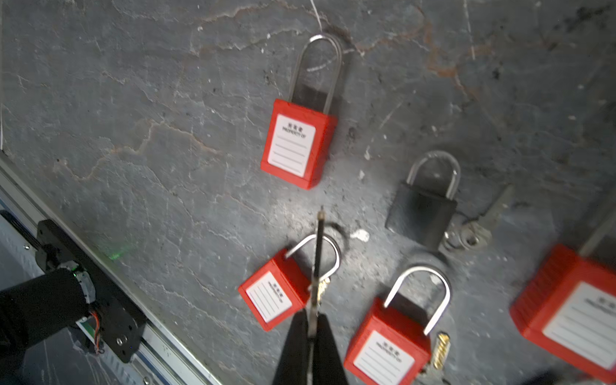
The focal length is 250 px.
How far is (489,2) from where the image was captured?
0.12 m

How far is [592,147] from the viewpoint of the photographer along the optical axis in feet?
0.39

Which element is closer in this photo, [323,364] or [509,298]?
[323,364]

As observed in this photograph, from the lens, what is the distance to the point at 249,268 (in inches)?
8.43

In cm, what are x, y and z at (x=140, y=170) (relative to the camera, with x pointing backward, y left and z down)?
(-24.7, 16.4, -2.0)

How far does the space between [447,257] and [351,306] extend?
73mm

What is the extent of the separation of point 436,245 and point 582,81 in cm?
9.9

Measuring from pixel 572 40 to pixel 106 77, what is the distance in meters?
0.35

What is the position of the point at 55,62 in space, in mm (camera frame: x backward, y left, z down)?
(-271, 276, -133)

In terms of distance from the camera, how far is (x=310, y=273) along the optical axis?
0.19 meters

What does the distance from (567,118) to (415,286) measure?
11.5 cm

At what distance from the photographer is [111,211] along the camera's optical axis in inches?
10.90

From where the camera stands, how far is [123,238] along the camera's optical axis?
27.6cm

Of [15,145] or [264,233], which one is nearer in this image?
[264,233]

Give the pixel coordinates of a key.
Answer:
(323, 287)

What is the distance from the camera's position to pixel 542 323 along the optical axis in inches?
4.83

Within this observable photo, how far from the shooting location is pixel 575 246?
0.418ft

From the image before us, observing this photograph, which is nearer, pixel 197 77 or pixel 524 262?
pixel 524 262
